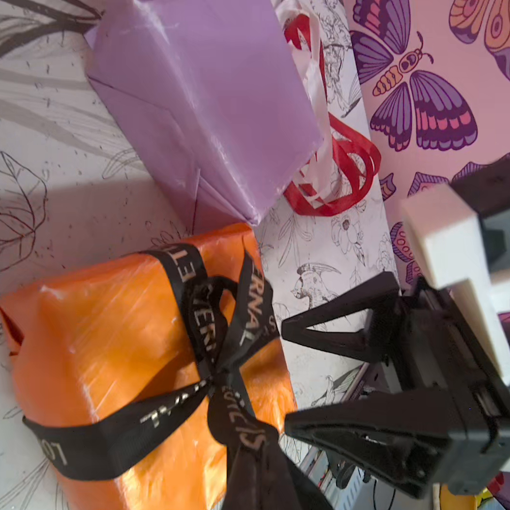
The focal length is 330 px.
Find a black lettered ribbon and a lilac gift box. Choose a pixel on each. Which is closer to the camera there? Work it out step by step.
Black lettered ribbon: pixel (95, 451), depth ≈ 13.9 cm
Lilac gift box: pixel (192, 71), depth ≈ 19.0 cm
Comparison: 13.9 < 19.0
Answer: black lettered ribbon
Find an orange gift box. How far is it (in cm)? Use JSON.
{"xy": [101, 351], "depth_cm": 13.9}
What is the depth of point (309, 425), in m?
0.17
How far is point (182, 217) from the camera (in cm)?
26.6
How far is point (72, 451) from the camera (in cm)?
14.2
